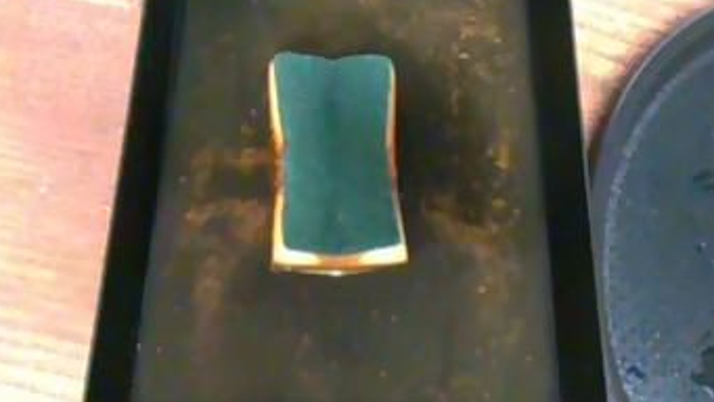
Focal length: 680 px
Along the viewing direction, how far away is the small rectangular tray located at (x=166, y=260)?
Close to 28.9 centimeters.

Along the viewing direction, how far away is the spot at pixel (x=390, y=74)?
Close to 29.8 centimeters.

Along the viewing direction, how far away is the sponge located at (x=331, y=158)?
Close to 28.2 centimeters.

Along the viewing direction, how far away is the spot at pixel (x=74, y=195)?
Close to 29.9 centimeters.

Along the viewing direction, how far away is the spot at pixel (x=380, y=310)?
Close to 28.9 centimeters.

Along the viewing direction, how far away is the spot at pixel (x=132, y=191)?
Close to 27.0 centimeters.

